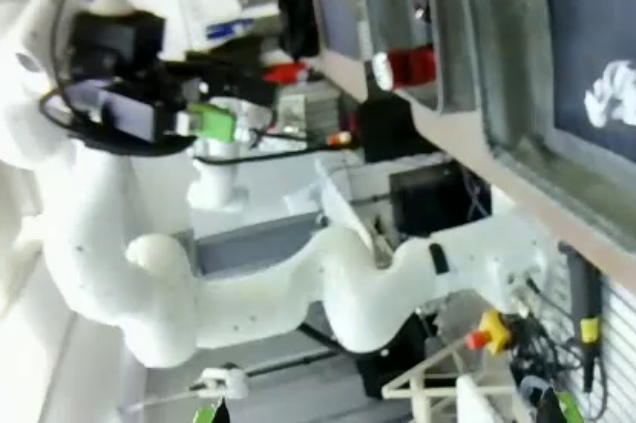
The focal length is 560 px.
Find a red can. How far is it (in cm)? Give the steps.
Position in the image: (399, 68)
Endpoints: (402, 50), (407, 87)
Size in pixels = sqrt((407 - 402)**2 + (87 - 50)**2) = 37 px
Actual size ~ 4.9 cm
Depth = focal length * actual size / size in pixels = 560 * 4.9 / 37 = 74.2 cm
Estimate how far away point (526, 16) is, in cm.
52.3
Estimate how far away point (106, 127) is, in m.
0.413
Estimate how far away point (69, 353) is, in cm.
327.2
